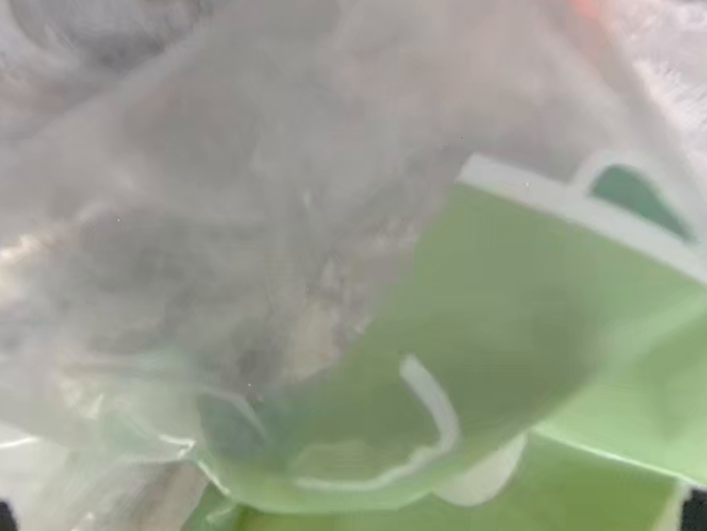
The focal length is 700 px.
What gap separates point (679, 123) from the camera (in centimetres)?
23.1

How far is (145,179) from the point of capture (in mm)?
174

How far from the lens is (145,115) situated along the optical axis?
0.564 ft

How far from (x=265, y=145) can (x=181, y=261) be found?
0.116 ft

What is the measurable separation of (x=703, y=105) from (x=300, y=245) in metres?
0.147

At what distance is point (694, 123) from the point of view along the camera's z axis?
233mm

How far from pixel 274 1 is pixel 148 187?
56 mm

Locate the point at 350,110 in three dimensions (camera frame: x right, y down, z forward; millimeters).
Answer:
(-1, -41, 190)

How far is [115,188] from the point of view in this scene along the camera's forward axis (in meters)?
0.172

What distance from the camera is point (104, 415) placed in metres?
0.179

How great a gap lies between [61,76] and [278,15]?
5.6 centimetres

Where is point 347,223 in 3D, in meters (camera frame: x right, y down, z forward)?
(-0.002, -0.012, 0.194)

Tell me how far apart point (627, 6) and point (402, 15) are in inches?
3.15

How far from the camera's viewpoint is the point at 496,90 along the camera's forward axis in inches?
8.07

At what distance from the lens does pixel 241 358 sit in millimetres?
189

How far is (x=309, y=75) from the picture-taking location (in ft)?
0.606

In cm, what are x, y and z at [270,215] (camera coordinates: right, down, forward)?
(-2.2, -1.4, 18.7)
